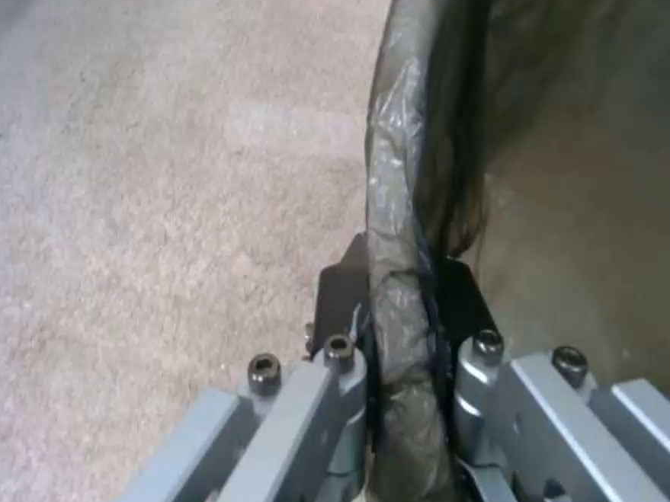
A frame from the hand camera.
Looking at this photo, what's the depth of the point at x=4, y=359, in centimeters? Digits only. 31.8
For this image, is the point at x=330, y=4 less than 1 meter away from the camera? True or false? true
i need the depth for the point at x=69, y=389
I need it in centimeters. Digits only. 30.7
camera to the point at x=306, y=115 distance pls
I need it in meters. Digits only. 0.410
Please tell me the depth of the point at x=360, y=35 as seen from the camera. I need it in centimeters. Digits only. 45.1
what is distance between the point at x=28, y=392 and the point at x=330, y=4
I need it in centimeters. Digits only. 43.3
